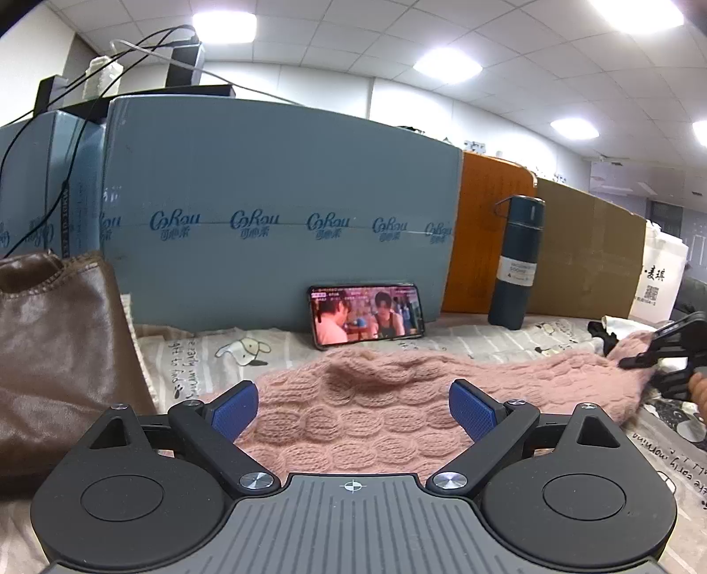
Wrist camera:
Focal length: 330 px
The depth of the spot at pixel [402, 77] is three hundred thirty-nine centimetres.
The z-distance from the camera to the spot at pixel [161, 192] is twenty-eight centimetres.
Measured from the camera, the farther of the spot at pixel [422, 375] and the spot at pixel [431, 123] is the spot at pixel [431, 123].
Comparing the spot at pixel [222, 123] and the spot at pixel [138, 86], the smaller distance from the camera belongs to the spot at pixel [222, 123].
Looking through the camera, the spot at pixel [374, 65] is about three hundred ten centimetres away.
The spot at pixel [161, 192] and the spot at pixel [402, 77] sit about four hundred twenty-one centimetres from each other.
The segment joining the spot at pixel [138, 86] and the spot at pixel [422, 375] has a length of four hundred forty-three centimetres.
